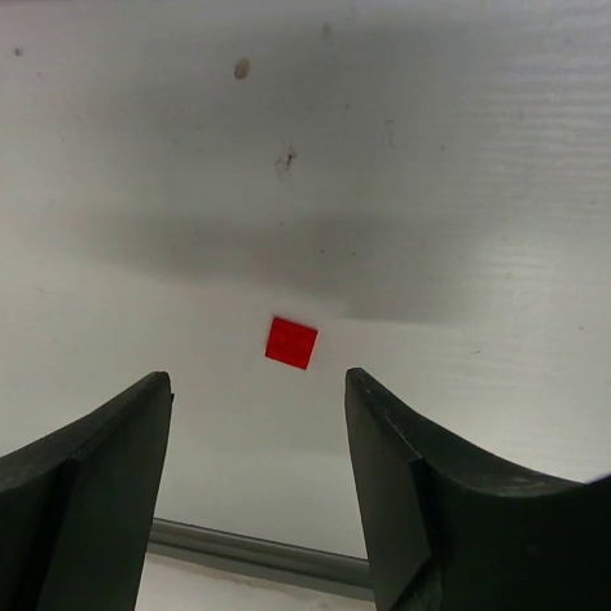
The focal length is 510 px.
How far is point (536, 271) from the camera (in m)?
0.144
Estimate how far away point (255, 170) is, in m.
0.150
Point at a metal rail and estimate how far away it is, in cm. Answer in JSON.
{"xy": [247, 552], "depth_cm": 25.6}
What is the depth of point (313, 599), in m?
0.258
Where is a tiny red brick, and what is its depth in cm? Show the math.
Position in the image: (291, 343)
Edge pixels: (268, 336), (313, 350)
Apparent size = sqrt((313 - 268)^2 + (350 - 336)^2) = 47 px
True size ≈ 1.7 cm
Depth = focal length * true size / apparent size = 510 * 1.7 / 47 = 18.4 cm
